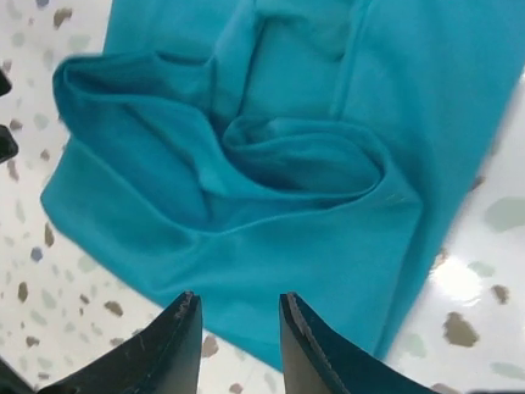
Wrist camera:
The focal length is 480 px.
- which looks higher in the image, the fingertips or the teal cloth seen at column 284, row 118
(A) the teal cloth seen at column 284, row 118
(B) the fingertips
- (A) the teal cloth seen at column 284, row 118
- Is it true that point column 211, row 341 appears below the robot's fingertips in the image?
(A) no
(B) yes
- (B) yes
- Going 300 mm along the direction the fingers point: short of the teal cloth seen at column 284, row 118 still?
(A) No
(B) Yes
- (A) No
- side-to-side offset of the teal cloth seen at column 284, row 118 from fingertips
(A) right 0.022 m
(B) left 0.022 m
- (A) right 0.022 m
